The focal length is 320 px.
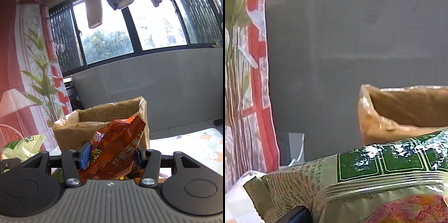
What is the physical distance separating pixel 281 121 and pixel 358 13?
66.3 cm

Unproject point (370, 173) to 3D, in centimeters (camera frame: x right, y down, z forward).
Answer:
(1.4, 2.5, 12.7)

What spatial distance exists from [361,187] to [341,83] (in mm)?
1457

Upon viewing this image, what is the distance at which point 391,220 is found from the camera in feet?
0.360

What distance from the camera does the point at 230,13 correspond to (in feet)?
2.166

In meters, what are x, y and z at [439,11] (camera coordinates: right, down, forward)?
(0.487, -0.501, 1.443)

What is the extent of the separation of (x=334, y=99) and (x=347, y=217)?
1.481m

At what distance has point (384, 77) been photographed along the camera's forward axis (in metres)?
1.553

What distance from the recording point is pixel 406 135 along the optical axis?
12.43 inches

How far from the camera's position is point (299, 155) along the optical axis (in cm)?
121.3

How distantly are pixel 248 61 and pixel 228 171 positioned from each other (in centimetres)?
27.7

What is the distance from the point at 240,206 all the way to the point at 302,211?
1.609ft

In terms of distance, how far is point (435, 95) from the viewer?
1.626 ft

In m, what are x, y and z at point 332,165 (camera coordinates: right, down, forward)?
(-0.002, 0.023, 0.139)

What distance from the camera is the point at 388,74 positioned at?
5.081 feet

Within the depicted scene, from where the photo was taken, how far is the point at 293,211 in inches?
5.08

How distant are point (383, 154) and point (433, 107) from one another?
38.5 centimetres

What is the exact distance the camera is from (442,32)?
147.3cm
